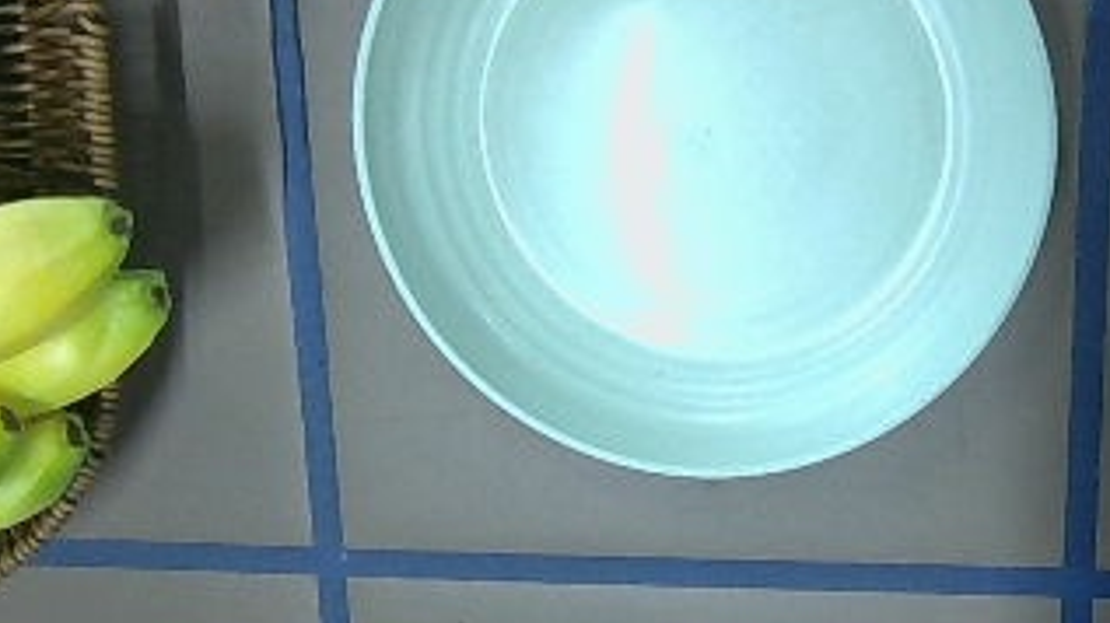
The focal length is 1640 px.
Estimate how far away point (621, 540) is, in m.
0.519
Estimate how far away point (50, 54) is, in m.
0.481
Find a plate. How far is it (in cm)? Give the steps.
Location: (709, 96)
Edge pixels: (355, 126), (1055, 126)
Span in pixels = 1055 - 355 = 700 px
Physical span ~ 19.8 cm
Depth = focal length * physical span / span in pixels = 1640 * 19.8 / 700 = 46.4 cm
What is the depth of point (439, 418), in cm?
51.4
